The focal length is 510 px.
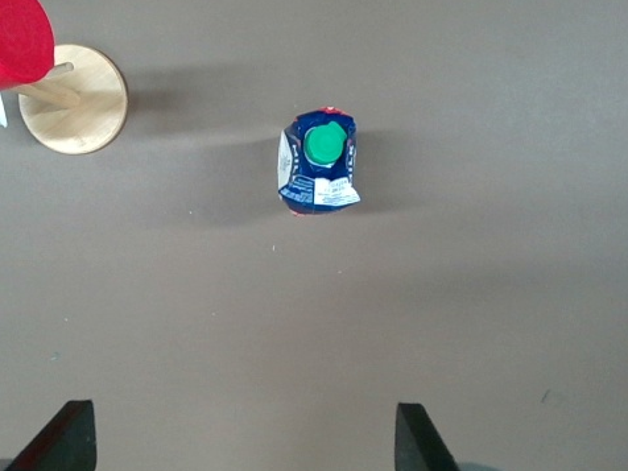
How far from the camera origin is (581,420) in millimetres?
665

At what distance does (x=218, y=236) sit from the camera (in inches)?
23.93

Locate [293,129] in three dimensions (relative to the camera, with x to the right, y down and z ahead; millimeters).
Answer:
(-18, -90, 438)

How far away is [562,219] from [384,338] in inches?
10.10

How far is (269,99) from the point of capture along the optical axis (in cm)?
59.4

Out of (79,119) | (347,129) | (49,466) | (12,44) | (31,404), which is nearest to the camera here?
(49,466)

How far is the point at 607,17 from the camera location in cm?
61.0

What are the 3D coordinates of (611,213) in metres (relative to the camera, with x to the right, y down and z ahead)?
(0.355, -0.027, 0.636)

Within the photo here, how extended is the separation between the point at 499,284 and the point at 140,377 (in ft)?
1.498

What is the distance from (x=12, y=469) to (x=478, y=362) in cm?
60.9

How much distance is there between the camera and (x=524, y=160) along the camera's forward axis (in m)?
0.622

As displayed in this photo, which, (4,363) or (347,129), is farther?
(4,363)

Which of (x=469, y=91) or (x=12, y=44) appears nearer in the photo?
(x=12, y=44)

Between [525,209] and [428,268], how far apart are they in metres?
0.135

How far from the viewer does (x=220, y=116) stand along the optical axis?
23.32 inches

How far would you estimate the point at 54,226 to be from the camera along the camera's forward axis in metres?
0.593

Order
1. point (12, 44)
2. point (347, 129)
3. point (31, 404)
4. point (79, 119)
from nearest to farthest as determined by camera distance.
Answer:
1. point (12, 44)
2. point (347, 129)
3. point (79, 119)
4. point (31, 404)

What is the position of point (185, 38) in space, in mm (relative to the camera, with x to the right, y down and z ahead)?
(-149, -226, 580)

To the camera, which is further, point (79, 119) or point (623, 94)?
point (623, 94)

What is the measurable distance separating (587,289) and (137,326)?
553mm

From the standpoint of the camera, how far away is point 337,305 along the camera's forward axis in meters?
0.627

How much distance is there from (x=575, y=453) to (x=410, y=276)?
1.041 feet

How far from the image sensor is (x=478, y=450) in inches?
26.00
